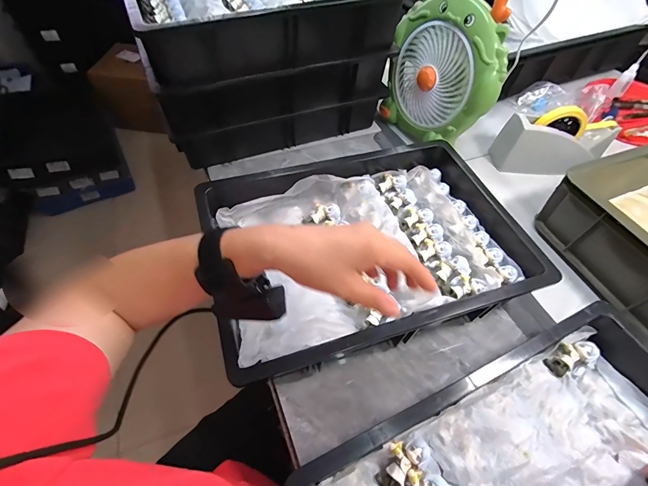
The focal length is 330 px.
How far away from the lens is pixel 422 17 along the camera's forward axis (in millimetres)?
644

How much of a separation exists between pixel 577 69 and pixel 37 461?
1256 mm

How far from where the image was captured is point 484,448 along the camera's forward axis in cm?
37.3

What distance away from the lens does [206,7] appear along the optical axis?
23.72 inches

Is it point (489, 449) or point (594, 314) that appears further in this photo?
point (594, 314)

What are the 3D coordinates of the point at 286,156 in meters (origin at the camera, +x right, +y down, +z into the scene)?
(-0.084, -0.193, 0.741)

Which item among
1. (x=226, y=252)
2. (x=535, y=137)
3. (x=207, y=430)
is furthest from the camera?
(x=535, y=137)

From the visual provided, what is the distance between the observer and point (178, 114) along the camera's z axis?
1.940 feet

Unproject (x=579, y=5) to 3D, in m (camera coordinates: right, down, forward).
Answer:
(0.698, -0.649, 0.929)

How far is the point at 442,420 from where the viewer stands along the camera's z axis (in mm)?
388

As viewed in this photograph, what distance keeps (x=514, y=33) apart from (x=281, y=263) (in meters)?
1.088

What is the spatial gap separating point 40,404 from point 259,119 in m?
0.582

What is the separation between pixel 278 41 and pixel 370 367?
1.888 feet

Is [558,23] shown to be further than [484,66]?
Yes

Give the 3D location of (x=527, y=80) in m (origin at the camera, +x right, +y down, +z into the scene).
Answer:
(0.519, -0.413, 0.859)

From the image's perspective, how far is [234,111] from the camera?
625 mm

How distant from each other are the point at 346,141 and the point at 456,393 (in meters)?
0.587

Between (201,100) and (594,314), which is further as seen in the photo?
(201,100)

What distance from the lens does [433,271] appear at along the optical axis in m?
0.514

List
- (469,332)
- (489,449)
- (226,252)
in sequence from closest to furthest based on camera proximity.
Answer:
(226,252) < (489,449) < (469,332)

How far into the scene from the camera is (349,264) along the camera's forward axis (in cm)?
25.5

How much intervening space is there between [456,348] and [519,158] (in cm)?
44.7

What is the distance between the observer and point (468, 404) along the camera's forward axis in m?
0.383
